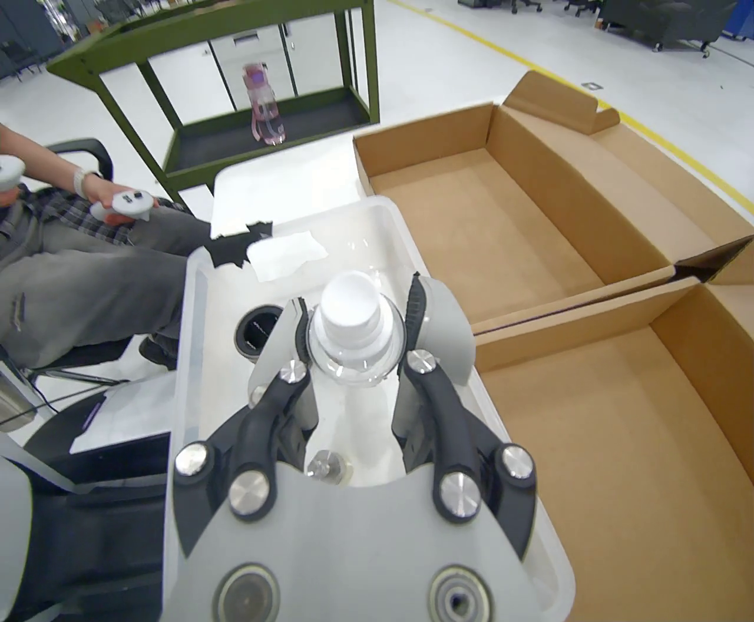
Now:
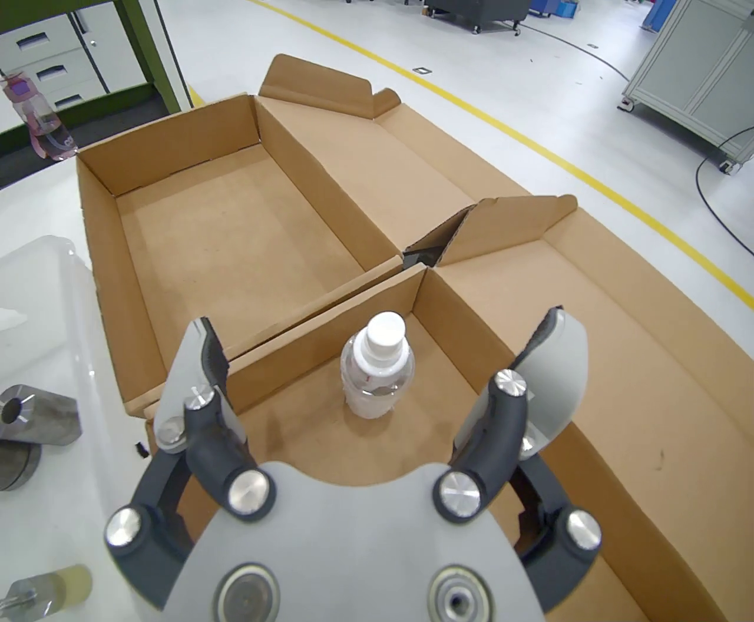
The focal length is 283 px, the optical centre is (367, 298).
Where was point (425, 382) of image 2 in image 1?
[661, 393]
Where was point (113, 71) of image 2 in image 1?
[307, 74]
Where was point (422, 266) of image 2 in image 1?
[694, 280]
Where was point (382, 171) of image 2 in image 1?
[625, 186]
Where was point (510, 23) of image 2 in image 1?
[698, 44]
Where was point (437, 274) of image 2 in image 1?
[709, 291]
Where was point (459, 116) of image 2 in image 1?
hidden
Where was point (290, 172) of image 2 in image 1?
[521, 176]
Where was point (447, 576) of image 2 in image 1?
on the gripper
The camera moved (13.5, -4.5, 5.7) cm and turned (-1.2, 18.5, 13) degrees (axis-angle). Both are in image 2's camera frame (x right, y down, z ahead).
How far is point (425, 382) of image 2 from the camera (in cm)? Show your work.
In image 1: (661, 393)
Lens distortion: too large to triangulate
Depth by eye ≈ 23.8 cm
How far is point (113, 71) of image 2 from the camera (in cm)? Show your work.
In image 1: (307, 74)
Lens distortion: too large to triangulate
Depth by eye ≈ 136.2 cm
